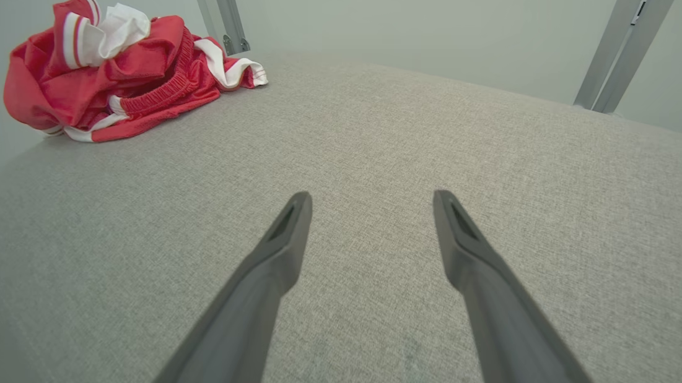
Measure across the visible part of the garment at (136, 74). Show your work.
Actual size ≈ 13.3 cm
Opposite edges: (121, 137), (150, 19)
Size in pixels = √((150 − 121)² + (137 − 19)²) = 122 px
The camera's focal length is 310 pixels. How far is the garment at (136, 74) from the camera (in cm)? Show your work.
Distance from the camera = focal length × actual size / size in pixels = 310 × 13.3 / 122 = 33.8 cm
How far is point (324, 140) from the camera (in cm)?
30.0
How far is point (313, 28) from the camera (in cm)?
83.9
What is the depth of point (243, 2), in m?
0.911
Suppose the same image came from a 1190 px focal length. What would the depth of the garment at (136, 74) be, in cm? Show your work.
Distance from the camera = focal length × actual size / size in pixels = 1190 × 13.3 / 122 = 129.7 cm
